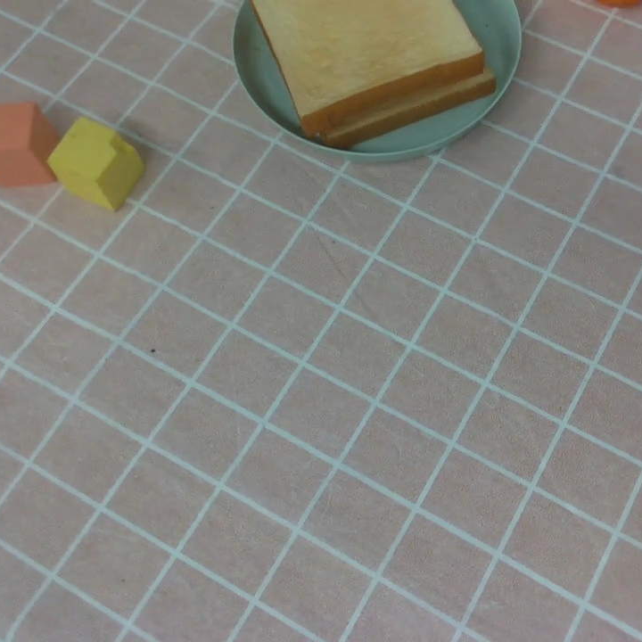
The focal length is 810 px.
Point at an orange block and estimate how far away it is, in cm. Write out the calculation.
Position in the image: (16, 135)
Edge pixels: (13, 103), (18, 185)
Apparent span = √((18 − 13)² + (185 − 103)²) = 82 px
True span ≈ 4.9 cm
Depth = focal length × true span ÷ apparent span = 810 × 4.9 ÷ 82 = 48.4 cm
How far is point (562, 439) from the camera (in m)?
0.442
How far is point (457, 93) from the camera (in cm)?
51.2
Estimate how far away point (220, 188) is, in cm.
50.9
